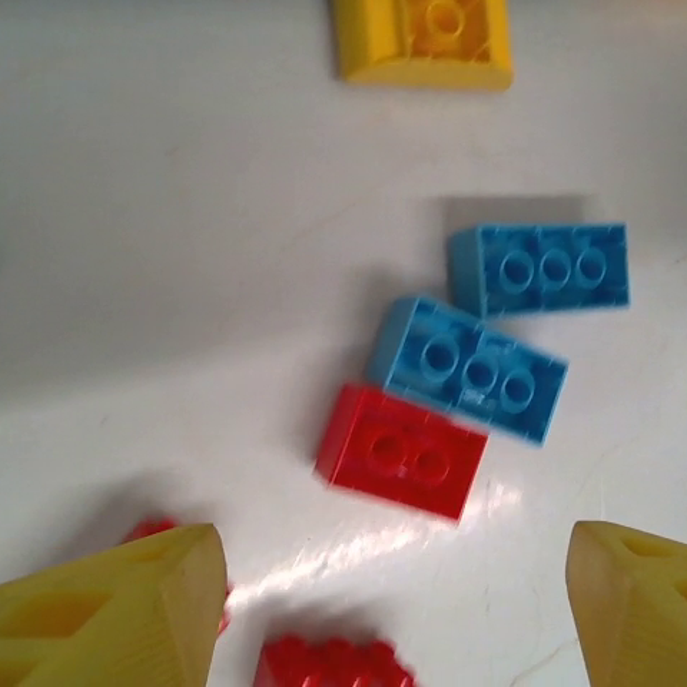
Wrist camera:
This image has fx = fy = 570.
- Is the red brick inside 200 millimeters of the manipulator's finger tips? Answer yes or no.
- Yes
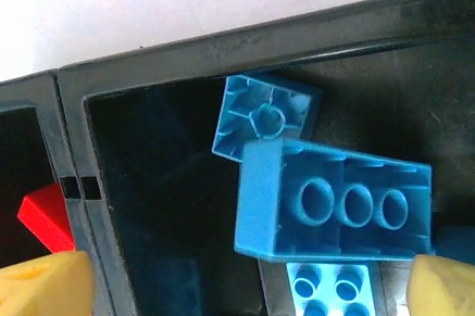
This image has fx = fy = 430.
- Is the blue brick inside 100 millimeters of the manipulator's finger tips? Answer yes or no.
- Yes
